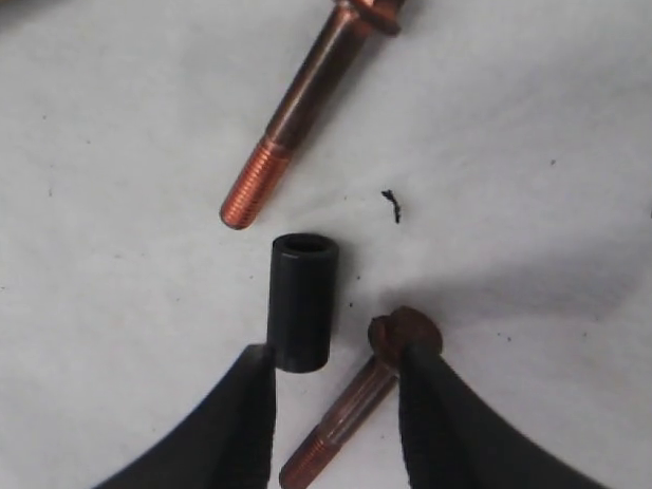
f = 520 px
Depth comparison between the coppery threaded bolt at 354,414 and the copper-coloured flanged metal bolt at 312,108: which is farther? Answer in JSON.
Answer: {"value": "coppery threaded bolt"}
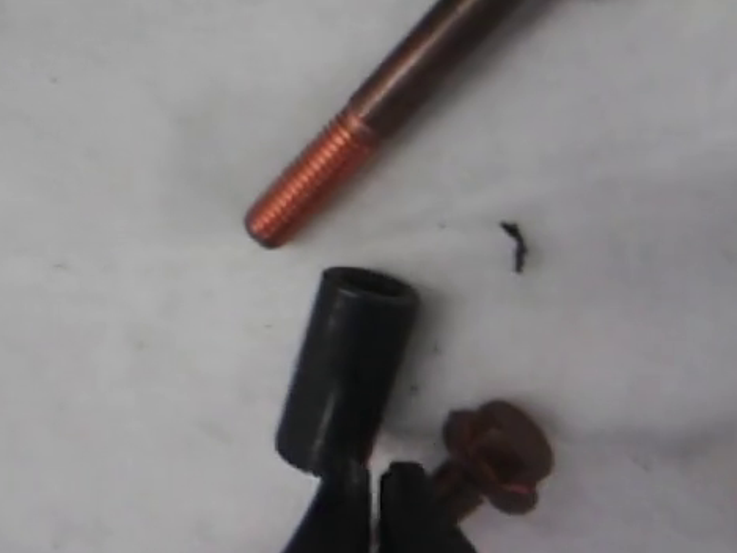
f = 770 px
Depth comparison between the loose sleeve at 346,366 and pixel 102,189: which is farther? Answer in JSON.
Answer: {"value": "pixel 102,189"}
